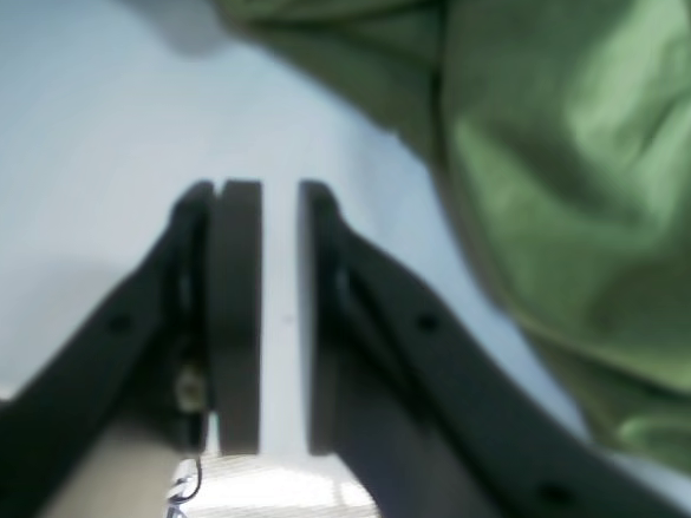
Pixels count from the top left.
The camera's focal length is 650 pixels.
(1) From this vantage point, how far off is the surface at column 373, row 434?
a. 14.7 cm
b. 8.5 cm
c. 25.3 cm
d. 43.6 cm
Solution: b. 8.5 cm
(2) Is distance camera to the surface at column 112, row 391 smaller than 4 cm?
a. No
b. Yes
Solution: a. No
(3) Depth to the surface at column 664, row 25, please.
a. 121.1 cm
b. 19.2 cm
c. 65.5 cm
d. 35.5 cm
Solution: b. 19.2 cm
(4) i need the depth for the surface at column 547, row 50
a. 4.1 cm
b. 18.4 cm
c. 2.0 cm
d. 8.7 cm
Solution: b. 18.4 cm
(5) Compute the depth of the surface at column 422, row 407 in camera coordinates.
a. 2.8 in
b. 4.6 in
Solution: a. 2.8 in
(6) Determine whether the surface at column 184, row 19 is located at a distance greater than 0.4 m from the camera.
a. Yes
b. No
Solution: b. No
